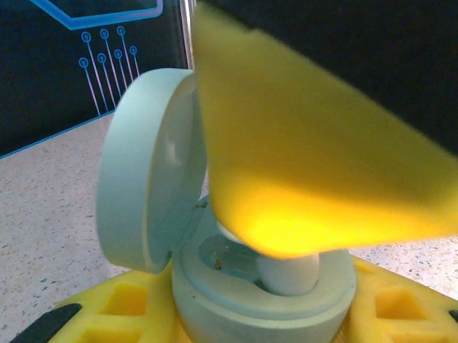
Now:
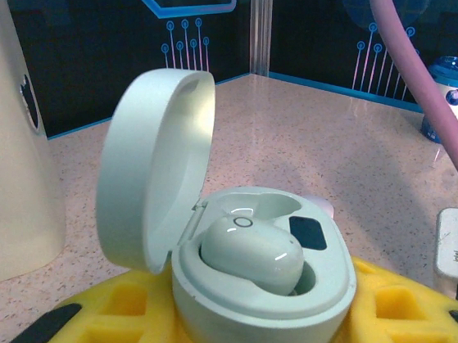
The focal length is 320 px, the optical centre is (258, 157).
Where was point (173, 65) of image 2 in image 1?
[97, 80]
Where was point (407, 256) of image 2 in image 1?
hidden
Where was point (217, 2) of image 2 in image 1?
[140, 6]
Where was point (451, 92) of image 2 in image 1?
hidden
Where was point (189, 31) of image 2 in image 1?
[111, 41]
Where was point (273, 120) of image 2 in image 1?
hidden
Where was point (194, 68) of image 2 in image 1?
[123, 80]
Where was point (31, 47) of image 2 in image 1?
out of view
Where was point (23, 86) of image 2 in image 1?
out of view
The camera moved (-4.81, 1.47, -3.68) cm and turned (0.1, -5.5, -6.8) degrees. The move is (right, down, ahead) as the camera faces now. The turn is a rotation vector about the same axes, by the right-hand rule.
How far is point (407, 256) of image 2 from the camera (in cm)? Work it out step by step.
Same point in image 1: hidden, so can't triangulate
Depth ≈ 27.9 cm
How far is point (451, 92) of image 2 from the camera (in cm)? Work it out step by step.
Same point in image 1: hidden, so can't triangulate
Depth ≈ 42.9 cm
